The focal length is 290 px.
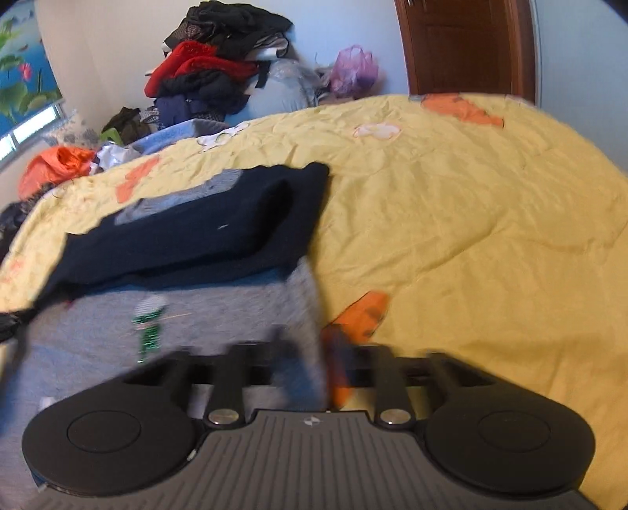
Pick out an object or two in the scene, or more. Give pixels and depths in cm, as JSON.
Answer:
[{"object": "yellow bed cover", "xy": [451, 235], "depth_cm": 18.8}, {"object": "wooden door", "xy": [463, 43], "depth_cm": 138.9}]

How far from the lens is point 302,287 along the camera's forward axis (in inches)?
6.96

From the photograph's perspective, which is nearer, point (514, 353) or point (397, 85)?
point (514, 353)

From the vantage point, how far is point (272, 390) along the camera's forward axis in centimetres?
12.5

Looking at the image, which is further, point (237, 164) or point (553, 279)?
point (237, 164)

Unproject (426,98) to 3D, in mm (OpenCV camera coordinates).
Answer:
(204, -289, 426)

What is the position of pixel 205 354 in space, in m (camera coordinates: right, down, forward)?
(-0.065, 0.056, 0.166)

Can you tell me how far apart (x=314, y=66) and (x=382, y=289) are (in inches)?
82.81

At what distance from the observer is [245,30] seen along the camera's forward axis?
53.50 inches

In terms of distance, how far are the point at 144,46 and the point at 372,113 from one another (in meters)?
2.523

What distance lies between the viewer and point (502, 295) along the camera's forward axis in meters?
0.144

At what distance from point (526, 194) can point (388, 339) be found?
0.185m

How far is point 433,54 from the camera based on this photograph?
4.950ft

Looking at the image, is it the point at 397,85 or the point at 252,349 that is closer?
the point at 252,349

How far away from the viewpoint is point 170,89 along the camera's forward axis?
127.5cm

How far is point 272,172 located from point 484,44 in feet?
7.148

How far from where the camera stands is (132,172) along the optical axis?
0.512 m

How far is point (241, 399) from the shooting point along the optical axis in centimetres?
6.4
